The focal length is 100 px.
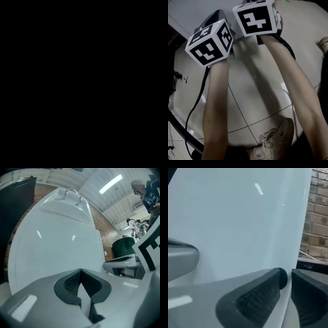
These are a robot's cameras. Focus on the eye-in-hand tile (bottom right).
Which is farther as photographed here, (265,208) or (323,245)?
(323,245)

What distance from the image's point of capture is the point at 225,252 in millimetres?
147

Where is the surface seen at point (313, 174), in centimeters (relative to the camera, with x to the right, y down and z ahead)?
(37.4, -44.4, 41.7)

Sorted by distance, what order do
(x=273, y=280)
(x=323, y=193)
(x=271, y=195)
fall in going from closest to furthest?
(x=273, y=280) → (x=271, y=195) → (x=323, y=193)

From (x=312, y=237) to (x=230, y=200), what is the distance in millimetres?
478

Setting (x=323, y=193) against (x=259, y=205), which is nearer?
(x=259, y=205)

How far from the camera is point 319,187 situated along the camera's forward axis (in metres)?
0.416

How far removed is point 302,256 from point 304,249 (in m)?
0.039

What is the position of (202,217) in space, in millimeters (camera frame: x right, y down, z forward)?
(-71, -43, 155)

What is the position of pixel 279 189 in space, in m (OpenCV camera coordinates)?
(0.038, -0.076, 0.114)

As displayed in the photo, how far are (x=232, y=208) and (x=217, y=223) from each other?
3.0cm

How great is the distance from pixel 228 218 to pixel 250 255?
0.058 m

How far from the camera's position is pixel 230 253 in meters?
0.145

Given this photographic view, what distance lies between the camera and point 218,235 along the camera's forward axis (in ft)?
0.487

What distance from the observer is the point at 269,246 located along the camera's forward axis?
0.127 m

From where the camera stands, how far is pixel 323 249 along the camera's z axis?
444mm

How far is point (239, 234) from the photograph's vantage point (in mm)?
139

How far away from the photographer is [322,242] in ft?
1.449

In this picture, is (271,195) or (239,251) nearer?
(271,195)

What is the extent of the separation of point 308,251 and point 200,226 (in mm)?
493

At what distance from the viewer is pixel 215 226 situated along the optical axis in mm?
149

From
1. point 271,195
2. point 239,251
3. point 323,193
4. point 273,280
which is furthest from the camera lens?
point 323,193

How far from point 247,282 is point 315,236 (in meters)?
0.510
